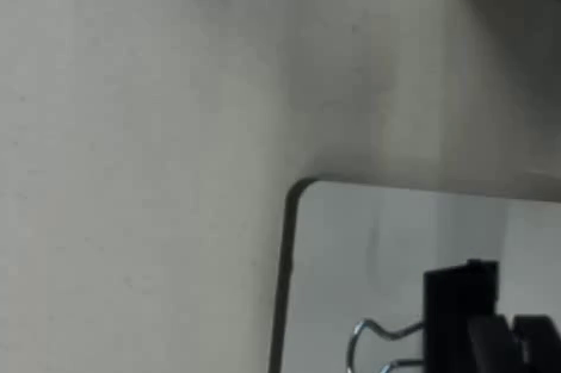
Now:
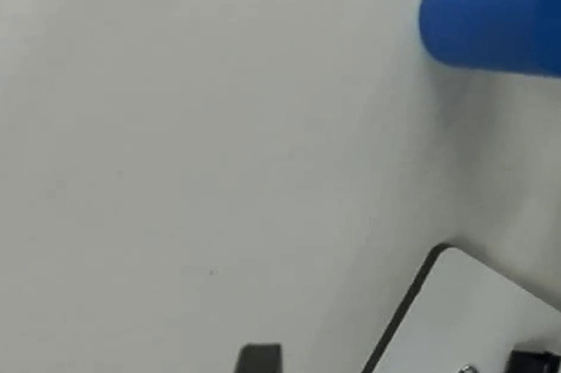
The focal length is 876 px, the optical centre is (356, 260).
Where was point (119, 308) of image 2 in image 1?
out of view
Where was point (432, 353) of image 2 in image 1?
[354, 336]
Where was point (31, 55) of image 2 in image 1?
out of view
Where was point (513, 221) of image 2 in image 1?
[392, 101]
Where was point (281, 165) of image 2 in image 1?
out of view
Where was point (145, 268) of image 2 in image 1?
out of view
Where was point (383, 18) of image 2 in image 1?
out of view
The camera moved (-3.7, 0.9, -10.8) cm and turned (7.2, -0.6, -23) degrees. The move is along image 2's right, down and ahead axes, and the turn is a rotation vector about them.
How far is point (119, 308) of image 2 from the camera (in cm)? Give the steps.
In image 1: out of view, so can't triangulate
Estimated depth ≈ 26.0 cm
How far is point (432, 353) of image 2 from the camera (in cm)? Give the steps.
In image 1: (354, 336)
Lens distortion: small
Corrected for the turn = (354, 336) rotated by (-7.2, 0.6, 23) degrees = (311, 441)
Disparity in x = 311 - 432 = -121 px
Pixels from centre = 311 - 356 = -45 px
Depth = (focal length × move right - pixels from centre × move ahead) / disparity = (876 × (-3.7) - (-45) × (-10.8)) / (-121) = (-3241.2 - 486) / (-121) = -3727.2 / (-121) = 30.8 cm
